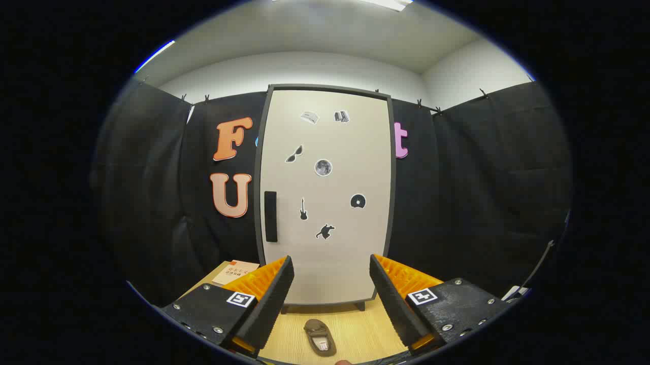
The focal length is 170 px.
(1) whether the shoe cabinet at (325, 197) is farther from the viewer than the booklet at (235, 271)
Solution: no
